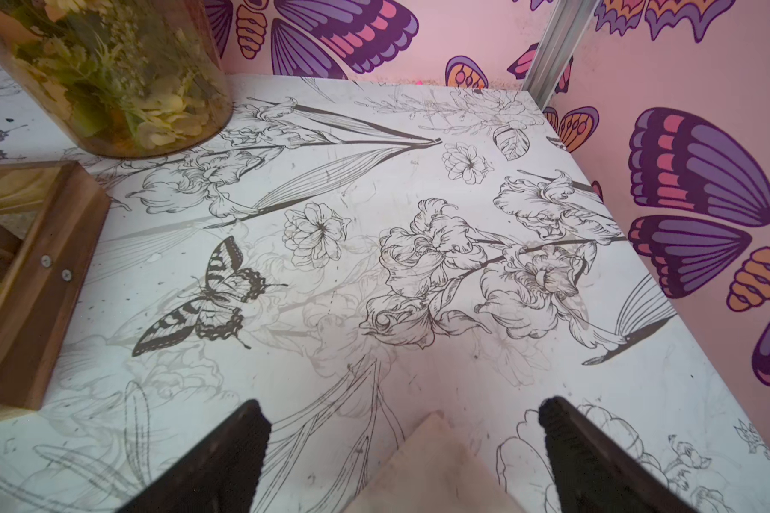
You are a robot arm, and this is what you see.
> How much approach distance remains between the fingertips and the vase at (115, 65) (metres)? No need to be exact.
~0.18 m.
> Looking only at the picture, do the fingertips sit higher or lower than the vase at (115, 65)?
Lower.
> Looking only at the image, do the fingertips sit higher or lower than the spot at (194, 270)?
Lower.
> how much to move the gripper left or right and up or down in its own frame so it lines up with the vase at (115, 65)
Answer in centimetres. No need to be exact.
21 cm to the left and 11 cm up.
